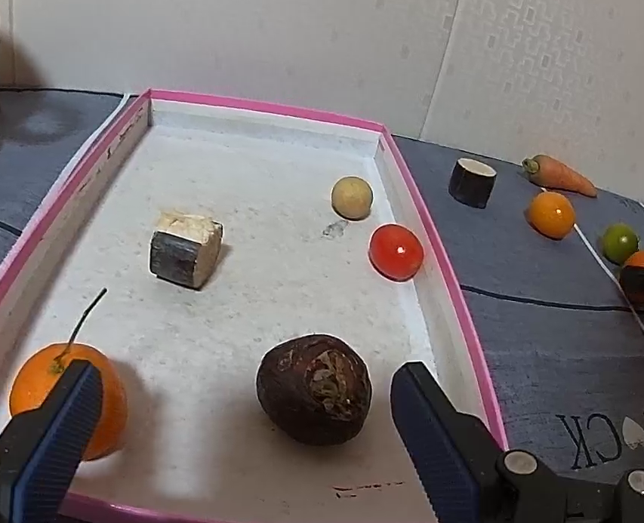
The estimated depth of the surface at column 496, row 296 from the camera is 26.0 centimeters.
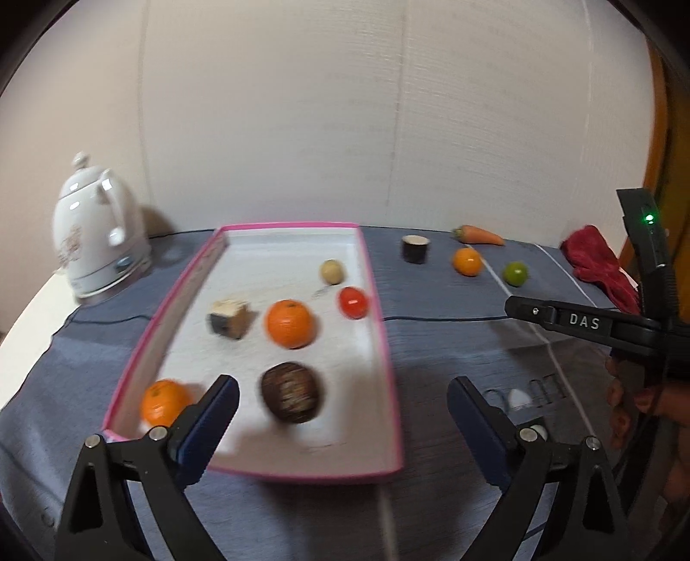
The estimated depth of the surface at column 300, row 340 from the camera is 19.6 centimeters.
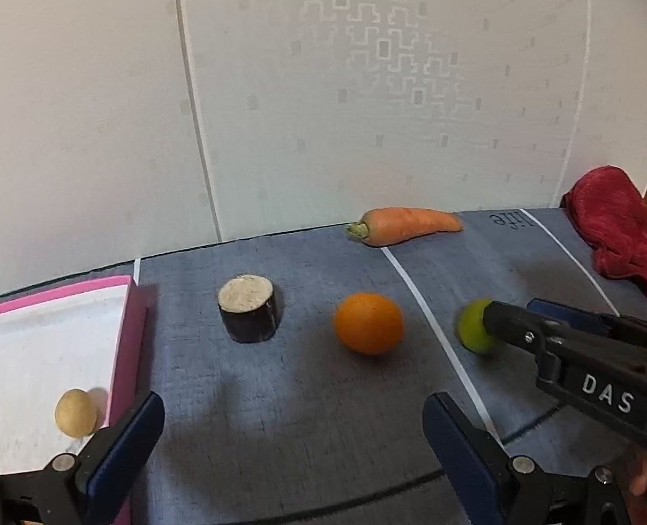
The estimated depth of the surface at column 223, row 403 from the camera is 15.5 centimeters.
